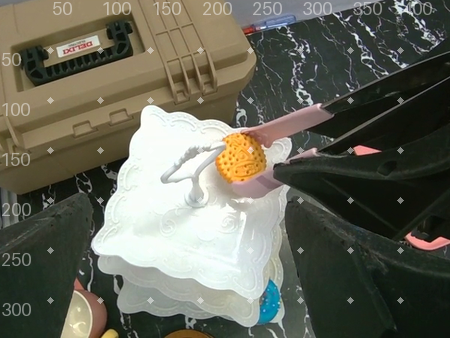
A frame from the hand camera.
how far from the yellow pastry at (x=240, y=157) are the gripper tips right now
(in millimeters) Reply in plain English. Around 133mm to the yellow pastry at (x=240, y=157).
